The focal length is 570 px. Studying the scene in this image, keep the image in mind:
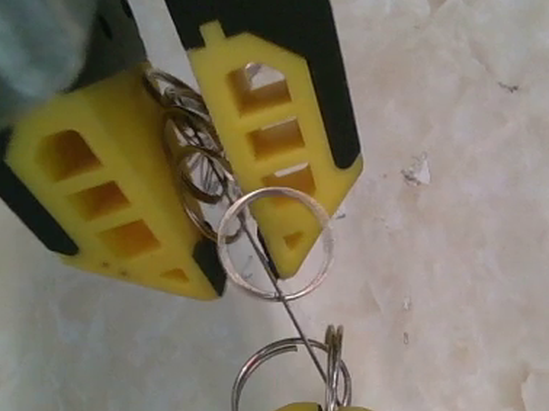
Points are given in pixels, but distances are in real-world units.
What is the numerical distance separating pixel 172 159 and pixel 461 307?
0.548 ft

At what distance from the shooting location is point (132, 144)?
11.5cm

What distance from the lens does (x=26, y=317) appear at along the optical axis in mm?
324

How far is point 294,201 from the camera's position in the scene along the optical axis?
12.1cm

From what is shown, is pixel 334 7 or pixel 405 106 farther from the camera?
pixel 334 7

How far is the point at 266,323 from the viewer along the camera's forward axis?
27.7cm

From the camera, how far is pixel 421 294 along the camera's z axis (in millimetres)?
256

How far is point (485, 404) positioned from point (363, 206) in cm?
10.6

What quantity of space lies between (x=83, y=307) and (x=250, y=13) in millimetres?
255

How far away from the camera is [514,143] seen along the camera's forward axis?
0.261 meters

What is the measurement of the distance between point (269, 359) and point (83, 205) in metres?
0.175

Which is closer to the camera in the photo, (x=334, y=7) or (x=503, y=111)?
(x=503, y=111)

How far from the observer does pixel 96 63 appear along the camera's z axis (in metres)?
0.106

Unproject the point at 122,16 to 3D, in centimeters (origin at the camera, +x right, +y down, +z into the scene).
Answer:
(-3.4, -4.3, 13.5)

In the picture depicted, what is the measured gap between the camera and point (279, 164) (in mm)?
115

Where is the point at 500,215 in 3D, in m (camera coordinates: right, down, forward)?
(0.104, 0.005, 0.254)

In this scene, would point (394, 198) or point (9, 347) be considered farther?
point (9, 347)
